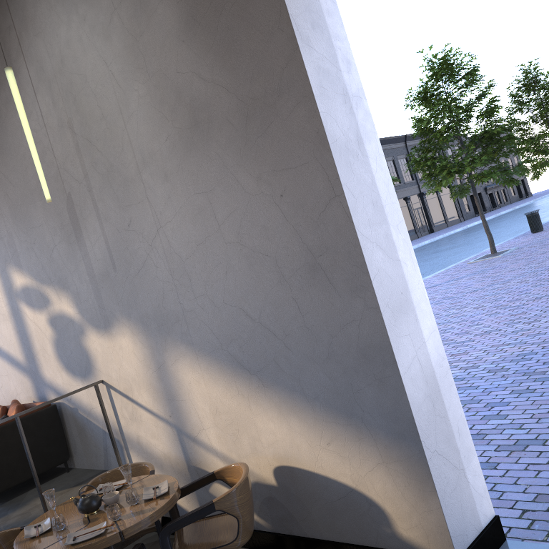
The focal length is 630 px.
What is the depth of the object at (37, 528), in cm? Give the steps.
Endpoints: (24, 534), (51, 523)
Actual size ~ 18.7 cm
Apparent size = sqrt((51 - 24)**2 + (534 - 523)**2) = 29 px
Distance = focal length * actual size / apparent size = 630 * 18.7 / 29 = 406.2 cm
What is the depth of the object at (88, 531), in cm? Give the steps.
Endpoints: (65, 541), (106, 527)
Actual size ~ 25.0 cm
Apparent size = sqrt((106 - 65)**2 + (541 - 527)**2) = 43 px
Distance = focal length * actual size / apparent size = 630 * 25.0 / 43 = 366.3 cm
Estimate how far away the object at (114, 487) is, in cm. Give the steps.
Endpoints: (96, 490), (126, 481)
Actual size ~ 22.1 cm
Apparent size = sqrt((126 - 96)**2 + (490 - 481)**2) = 31 px
Distance = focal length * actual size / apparent size = 630 * 22.1 / 31 = 449.1 cm
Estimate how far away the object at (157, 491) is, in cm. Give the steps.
Endpoints: (142, 495), (168, 486)
Actual size ~ 17.5 cm
Apparent size = sqrt((168 - 142)**2 + (495 - 486)**2) = 28 px
Distance = focal length * actual size / apparent size = 630 * 17.5 / 28 = 393.8 cm
